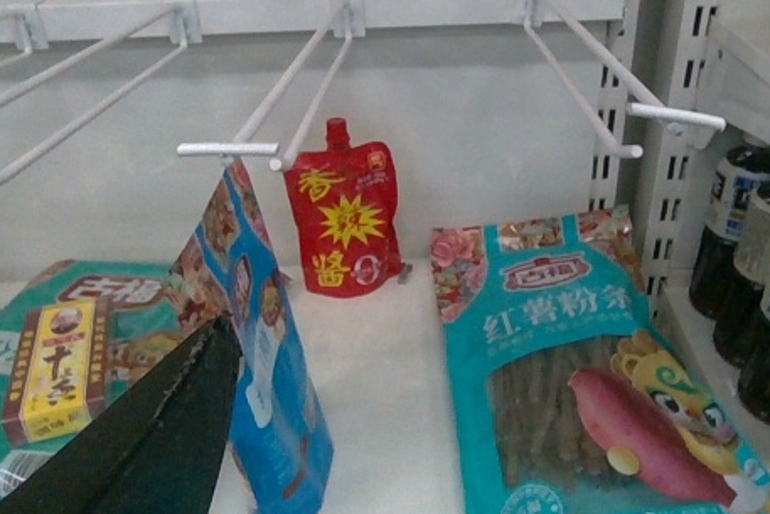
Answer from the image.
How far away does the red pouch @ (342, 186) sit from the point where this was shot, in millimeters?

Around 598 mm.

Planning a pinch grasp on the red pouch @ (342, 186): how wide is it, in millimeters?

93 mm or so.

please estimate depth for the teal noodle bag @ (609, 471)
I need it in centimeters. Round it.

About 42 cm from the camera.

